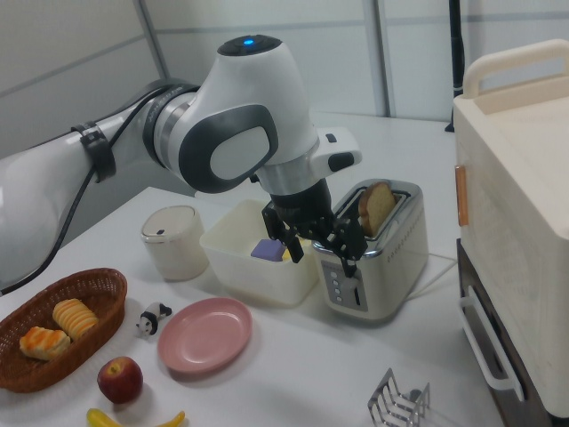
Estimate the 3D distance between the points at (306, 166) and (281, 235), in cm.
17.8
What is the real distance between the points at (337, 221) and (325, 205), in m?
0.03
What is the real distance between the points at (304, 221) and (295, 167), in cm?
8.6
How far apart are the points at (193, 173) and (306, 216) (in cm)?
18.0
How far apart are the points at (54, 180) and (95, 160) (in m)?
0.06
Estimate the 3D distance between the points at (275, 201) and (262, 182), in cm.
3.5
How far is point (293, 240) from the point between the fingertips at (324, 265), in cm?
5.7
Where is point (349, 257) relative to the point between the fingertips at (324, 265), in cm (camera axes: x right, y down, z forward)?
3.0, -1.7, -6.1
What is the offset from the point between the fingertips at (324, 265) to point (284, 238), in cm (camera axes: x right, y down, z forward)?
-5.7, -4.0, -1.3
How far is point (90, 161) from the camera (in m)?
0.59
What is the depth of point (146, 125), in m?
0.60
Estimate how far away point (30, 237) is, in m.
0.47
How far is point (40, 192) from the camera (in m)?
0.50
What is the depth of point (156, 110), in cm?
59.5
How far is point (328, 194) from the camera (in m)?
0.70
